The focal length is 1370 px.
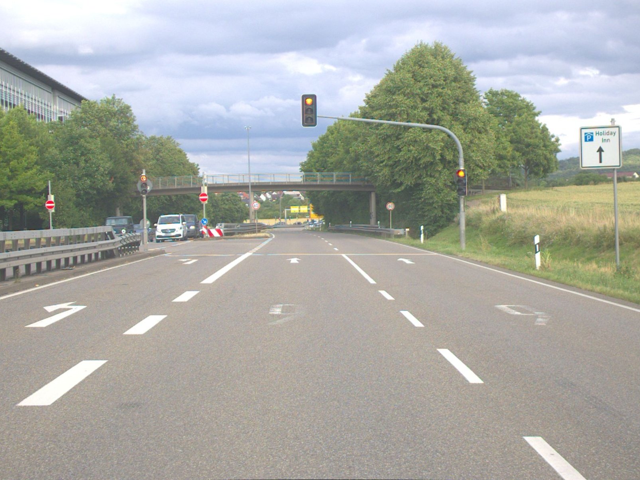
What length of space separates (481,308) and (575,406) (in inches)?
428

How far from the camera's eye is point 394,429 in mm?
9598

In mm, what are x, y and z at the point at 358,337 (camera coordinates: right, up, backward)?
(465, -1169, -16596)

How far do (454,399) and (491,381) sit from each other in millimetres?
1218

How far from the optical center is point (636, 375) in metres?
12.8

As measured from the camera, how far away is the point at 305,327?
17.9 metres

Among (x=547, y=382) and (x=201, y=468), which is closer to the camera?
(x=201, y=468)

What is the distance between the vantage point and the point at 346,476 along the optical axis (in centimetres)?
784

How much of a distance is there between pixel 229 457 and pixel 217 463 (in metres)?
0.18

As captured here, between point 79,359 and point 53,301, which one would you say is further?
point 53,301

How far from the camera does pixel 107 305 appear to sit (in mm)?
22314

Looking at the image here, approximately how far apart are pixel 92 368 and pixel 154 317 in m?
6.09

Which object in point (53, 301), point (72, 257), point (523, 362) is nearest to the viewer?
point (523, 362)

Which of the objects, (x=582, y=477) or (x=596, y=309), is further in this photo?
(x=596, y=309)

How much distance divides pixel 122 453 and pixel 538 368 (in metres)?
5.89

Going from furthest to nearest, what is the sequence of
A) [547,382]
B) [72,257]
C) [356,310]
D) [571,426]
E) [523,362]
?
1. [72,257]
2. [356,310]
3. [523,362]
4. [547,382]
5. [571,426]

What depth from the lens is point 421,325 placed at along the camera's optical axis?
1824 cm

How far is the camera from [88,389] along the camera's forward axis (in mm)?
11657

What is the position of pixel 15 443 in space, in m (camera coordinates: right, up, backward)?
(-1.99, -1.32, -8.97)

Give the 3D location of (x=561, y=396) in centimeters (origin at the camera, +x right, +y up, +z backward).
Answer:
(201, -130, -1145)

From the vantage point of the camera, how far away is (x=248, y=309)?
2111 centimetres

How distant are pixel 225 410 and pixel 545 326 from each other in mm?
8675

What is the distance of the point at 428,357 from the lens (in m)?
14.3
